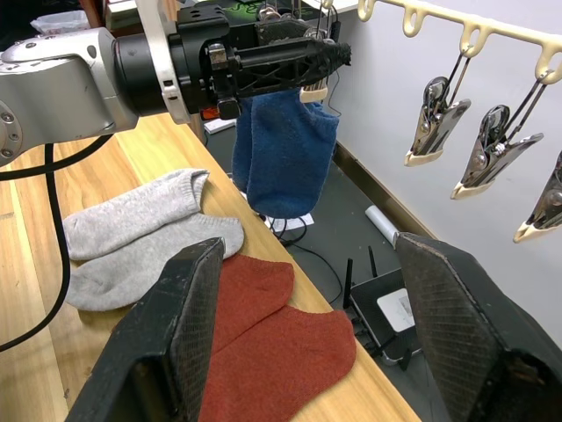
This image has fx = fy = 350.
What's the range from the camera to the surface at (367,331)?
1) 1993 millimeters
2) 971 millimeters
3) 473 millimeters
4) 230 millimeters
=> 2) 971 millimeters
Estimate the distance that separates the surface at (472,369) and the surface at (86,279).
1) 189 millimeters
2) 352 millimeters
=> 2) 352 millimeters
In this picture, how far from the camera is the surface at (86,279)?
1) 73 millimeters
2) 707 millimeters
3) 155 millimeters
4) 331 millimeters
=> 4) 331 millimeters
Estimate the distance from the camera to the surface at (176,263).
1) 124 millimeters
2) 80 millimeters
=> 2) 80 millimeters
Give me the depth of the surface at (472,369).
1) 13 millimeters
2) 22 millimeters
3) 38 millimeters
4) 65 millimeters
=> 4) 65 millimeters
Quick one: depth of the surface at (305,50)?
1) 202 millimeters
2) 102 millimeters
=> 1) 202 millimeters
